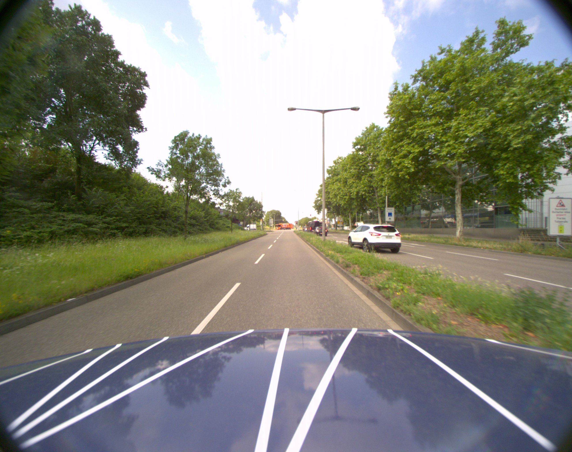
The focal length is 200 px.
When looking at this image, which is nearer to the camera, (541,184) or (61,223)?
(61,223)

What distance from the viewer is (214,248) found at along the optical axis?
13.2 meters

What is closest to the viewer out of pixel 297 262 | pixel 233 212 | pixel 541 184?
pixel 297 262

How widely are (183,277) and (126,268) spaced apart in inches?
69.2

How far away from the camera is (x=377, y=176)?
105ft

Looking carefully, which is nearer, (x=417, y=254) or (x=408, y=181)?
(x=417, y=254)

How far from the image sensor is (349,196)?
28979 mm

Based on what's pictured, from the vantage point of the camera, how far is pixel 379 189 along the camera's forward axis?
3279 cm

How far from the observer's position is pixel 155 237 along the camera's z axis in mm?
16322

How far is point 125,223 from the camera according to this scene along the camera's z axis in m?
14.6

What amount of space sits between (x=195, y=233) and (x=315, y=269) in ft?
53.7

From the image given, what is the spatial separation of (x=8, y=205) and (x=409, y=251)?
18.4m

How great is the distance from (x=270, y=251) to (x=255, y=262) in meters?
3.76

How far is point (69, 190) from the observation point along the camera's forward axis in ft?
47.1

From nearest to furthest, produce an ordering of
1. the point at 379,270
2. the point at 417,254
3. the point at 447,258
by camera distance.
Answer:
the point at 379,270 → the point at 417,254 → the point at 447,258

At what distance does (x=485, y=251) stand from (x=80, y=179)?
2766 cm

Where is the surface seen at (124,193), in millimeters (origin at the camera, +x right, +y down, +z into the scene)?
(-14016, -3023, 17349)

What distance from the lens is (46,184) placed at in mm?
12058

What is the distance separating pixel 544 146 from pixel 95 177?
27028 mm

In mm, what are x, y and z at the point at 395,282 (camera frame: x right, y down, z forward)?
(2667, 1335, 4933)

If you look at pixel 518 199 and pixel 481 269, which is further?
pixel 518 199

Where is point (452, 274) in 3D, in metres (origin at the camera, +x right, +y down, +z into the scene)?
(5.65, 1.57, 6.85)

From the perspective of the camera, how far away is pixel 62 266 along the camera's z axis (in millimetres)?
7207
